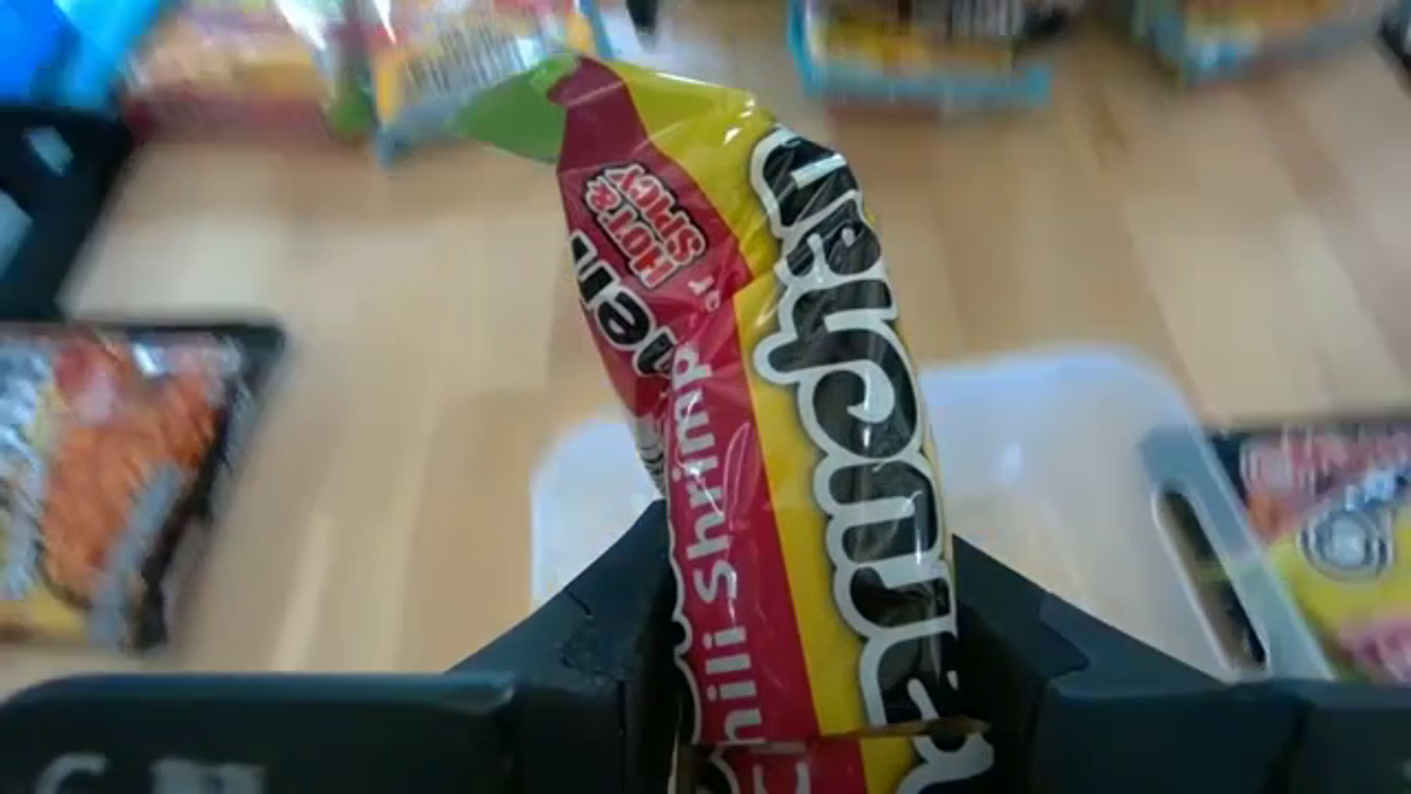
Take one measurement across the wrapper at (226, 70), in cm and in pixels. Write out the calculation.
True size ≈ 13.1 cm
Edges: (128, 70), (364, 70)
Size in pixels = 364 - 128 = 236 px
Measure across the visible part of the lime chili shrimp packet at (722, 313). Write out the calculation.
True size ≈ 7.2 cm
Edges: (638, 68), (866, 734)
Size in pixels = √((866 - 638)² + (734 - 68)²) = 704 px
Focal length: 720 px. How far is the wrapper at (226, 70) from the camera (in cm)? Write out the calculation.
Distance = focal length · true size / size in pixels = 720 · 13.1 / 236 = 40.0 cm
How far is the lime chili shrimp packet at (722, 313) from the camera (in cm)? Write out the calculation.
Distance = focal length · true size / size in pixels = 720 · 7.2 / 704 = 7.4 cm
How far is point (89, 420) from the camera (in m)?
0.27
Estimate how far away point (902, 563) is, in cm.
6.5
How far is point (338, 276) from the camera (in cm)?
35.1
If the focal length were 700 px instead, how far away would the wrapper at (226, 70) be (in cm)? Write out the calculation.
Distance = focal length · true size / size in pixels = 700 · 13.1 / 236 = 38.9 cm
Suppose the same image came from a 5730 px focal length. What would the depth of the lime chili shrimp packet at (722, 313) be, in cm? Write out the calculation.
Distance = focal length · true size / size in pixels = 5730 · 7.2 / 704 = 58.6 cm
